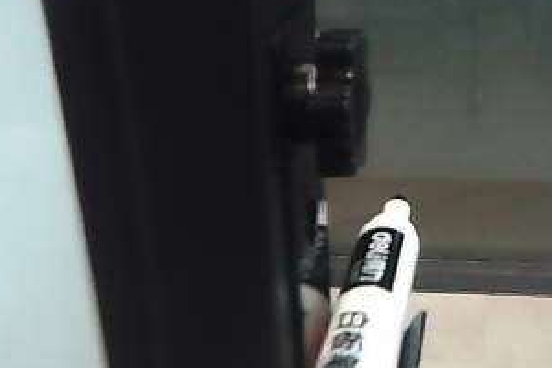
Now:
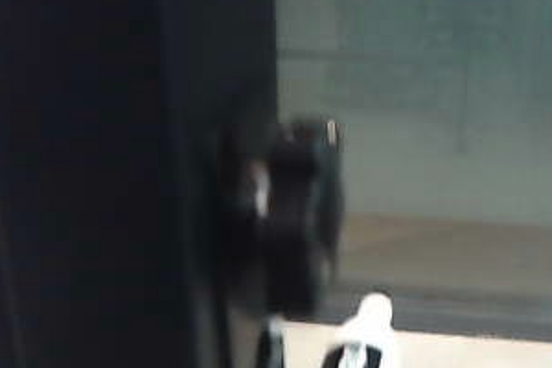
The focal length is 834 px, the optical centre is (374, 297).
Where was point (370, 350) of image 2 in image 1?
[394, 232]
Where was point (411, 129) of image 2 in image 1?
[423, 92]
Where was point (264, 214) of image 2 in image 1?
[313, 92]
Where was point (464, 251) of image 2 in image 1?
[480, 210]
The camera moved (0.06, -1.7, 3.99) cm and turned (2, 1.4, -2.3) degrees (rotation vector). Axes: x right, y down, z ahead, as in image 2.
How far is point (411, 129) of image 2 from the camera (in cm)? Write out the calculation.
Same point in image 1: (423, 92)
Lens distortion: small
Without the rotation = (423, 92) rotated by (-2, -1.4, 2.3) degrees = (410, 125)
Parallax in y = 125 - 129 = -4 px, too small to triangulate
Depth ~ 171.8 cm
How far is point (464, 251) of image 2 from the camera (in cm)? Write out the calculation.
Same point in image 1: (480, 210)
Lens distortion: small
Without the rotation = (480, 210) rotated by (-2, -1.4, 2.3) degrees = (462, 243)
Parallax in y = 243 - 251 = -8 px, too small to triangulate
Depth ~ 183.8 cm
